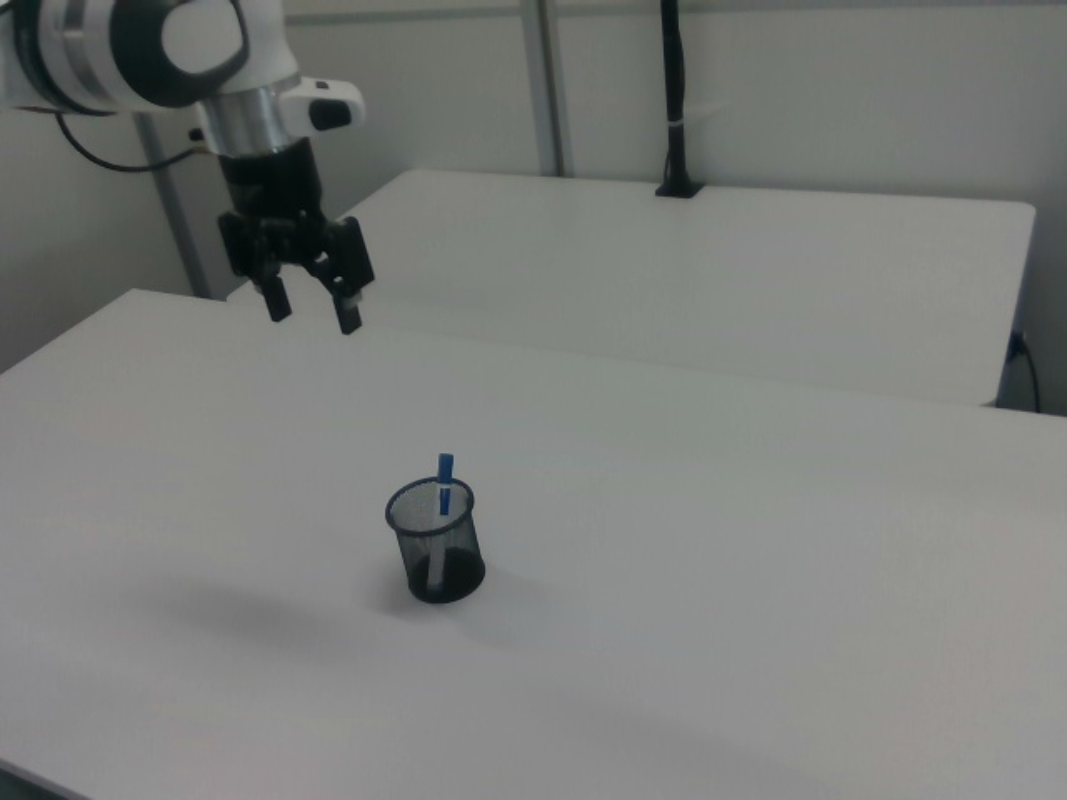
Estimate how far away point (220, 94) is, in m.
0.775
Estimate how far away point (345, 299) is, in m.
0.871
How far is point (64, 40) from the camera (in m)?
0.684
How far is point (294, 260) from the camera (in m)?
0.873
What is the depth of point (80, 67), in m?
0.688
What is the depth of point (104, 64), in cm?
67.6
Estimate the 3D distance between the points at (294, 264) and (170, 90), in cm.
20.9
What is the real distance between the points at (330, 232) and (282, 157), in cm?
7.0
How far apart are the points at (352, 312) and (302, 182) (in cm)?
11.9
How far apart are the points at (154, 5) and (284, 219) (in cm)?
21.6
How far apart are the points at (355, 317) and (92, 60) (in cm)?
29.6
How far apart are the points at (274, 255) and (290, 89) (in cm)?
15.4
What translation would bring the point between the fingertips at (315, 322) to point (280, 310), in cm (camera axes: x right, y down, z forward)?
-3.6, -1.2, 1.5
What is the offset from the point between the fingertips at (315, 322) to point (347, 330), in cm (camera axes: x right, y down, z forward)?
3.5, 1.0, -3.1
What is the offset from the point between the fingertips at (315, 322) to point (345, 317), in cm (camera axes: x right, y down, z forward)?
3.4, -0.2, -3.6
